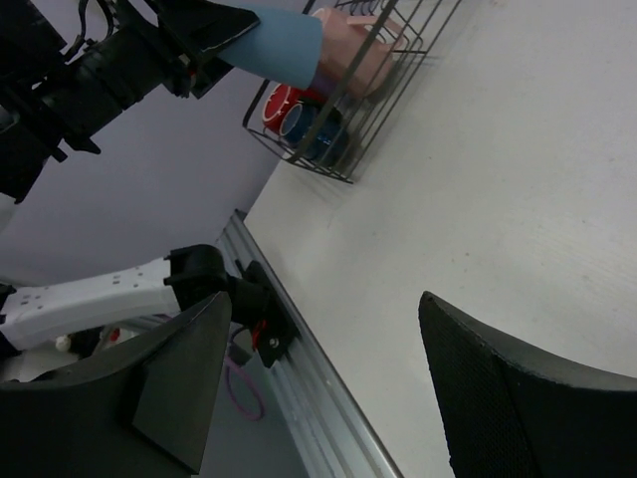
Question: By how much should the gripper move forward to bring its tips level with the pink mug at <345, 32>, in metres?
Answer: 0.440 metres in the pointing direction.

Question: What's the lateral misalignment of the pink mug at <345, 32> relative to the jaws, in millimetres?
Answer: Looks like 25 millimetres to the right.

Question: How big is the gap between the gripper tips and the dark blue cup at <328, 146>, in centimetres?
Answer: 37.8 centimetres in a straight line.

